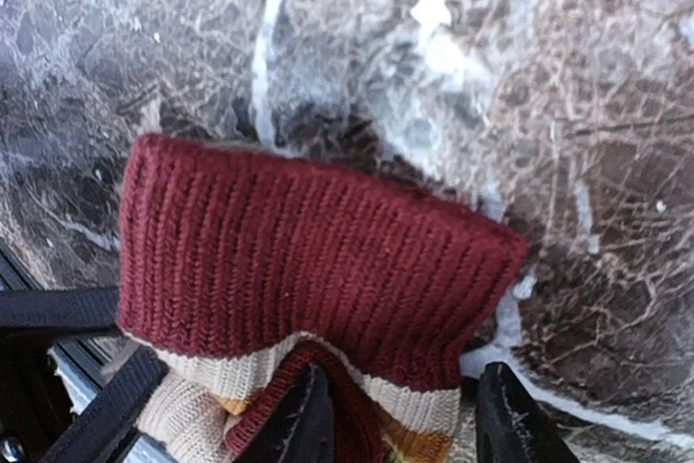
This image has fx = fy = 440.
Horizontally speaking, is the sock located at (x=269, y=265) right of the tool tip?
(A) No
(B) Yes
(A) No

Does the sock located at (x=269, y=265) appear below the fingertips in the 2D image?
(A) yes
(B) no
(B) no

